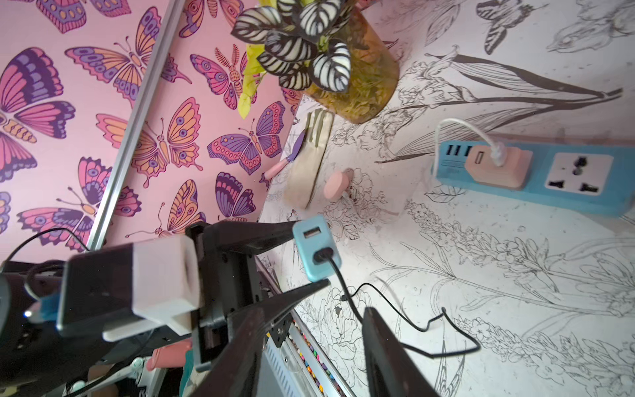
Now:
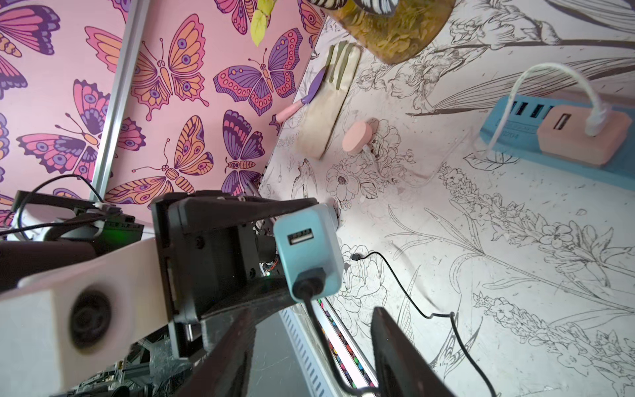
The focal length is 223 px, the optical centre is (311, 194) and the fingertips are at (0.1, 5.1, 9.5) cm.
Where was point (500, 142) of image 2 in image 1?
[448, 178]
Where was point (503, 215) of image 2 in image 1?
[464, 240]
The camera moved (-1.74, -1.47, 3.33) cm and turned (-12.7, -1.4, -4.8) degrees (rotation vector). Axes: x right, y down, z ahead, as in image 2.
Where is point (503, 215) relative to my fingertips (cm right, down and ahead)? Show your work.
Match in image 1: (464, 240)
Lens distortion: small
Without the rotation = (464, 240) rotated by (12.7, 1.4, 4.8) degrees = (466, 203)
Disparity in x = 466 - 503 = -37 px
Pixels from centre = 466 - 311 = 155 px
Depth = (focal length × move right - pixels from centre × move ahead) / disparity = (223 × (-1.74) - 155 × 3.33) / (-37) = (-388.02 - 516.15) / (-37) = -904.17 / (-37) = 24.4 cm
Right of the camera = (x - centre x) × depth / focal length = (503 - 311) × 24.4 / 223 = 21.0 cm
Down from the camera = (y - centre y) × depth / focal length = (215 - 194) × 24.4 / 223 = 2.3 cm
From the fingertips = (right, down, depth) - fingertips = (21.0, 2.3, 24.4) - (0.1, 5.1, 9.5) = (20.9, -2.8, 14.9) cm
Between the fingers? no
